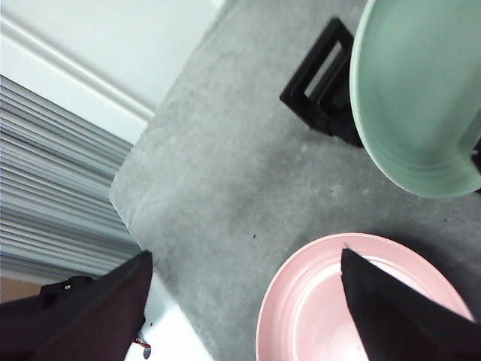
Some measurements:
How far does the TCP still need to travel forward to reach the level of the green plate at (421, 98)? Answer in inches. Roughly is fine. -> around 6 inches
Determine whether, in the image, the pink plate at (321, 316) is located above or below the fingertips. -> below
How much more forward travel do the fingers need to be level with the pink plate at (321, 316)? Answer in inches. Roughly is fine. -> around 7 inches
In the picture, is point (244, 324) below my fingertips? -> yes
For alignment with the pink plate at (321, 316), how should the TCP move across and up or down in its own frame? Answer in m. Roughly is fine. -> right by 0.08 metres, then down by 0.18 metres
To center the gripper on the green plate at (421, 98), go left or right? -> right
